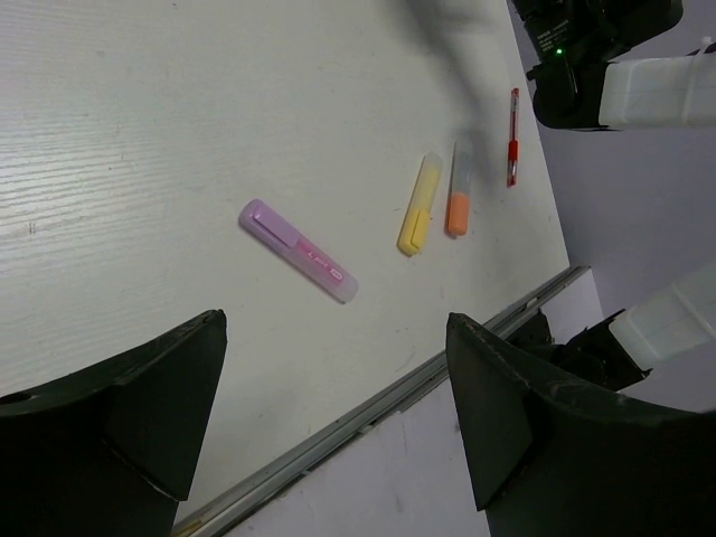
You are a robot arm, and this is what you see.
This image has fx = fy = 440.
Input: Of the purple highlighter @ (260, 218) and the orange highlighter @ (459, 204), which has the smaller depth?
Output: the purple highlighter
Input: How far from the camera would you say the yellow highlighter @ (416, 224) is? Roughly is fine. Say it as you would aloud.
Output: forty-four centimetres
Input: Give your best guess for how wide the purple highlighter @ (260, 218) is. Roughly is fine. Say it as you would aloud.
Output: two centimetres
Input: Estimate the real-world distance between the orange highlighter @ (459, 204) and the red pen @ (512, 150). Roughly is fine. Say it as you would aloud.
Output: seventeen centimetres
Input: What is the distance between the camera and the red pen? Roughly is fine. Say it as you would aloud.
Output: fifty-nine centimetres
